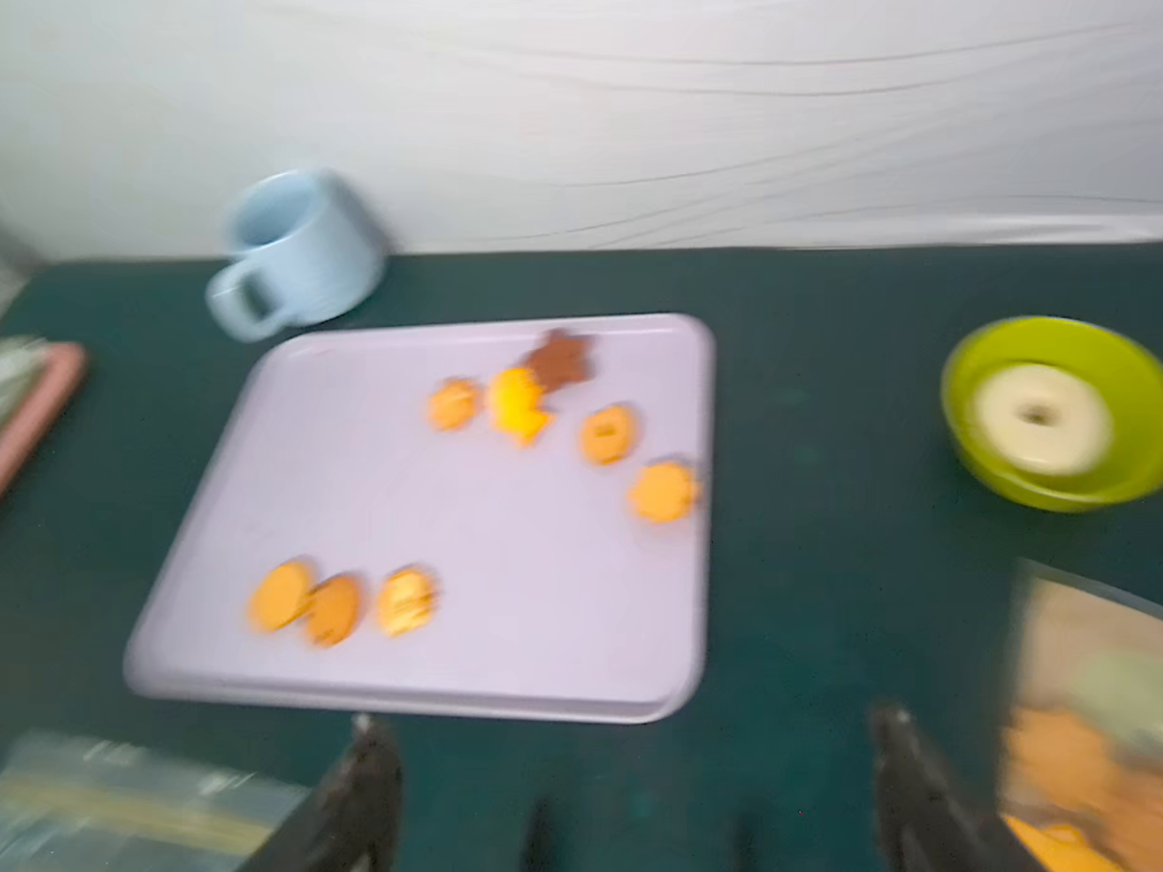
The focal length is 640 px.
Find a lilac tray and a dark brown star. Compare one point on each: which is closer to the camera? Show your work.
Lilac tray: at (563, 632), depth ≈ 39.6 cm
Dark brown star: at (556, 360), depth ≈ 49.7 cm
Depths: 39.6 < 49.7
Answer: lilac tray
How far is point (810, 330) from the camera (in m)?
0.49
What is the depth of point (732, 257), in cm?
54.0
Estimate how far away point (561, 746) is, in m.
0.36
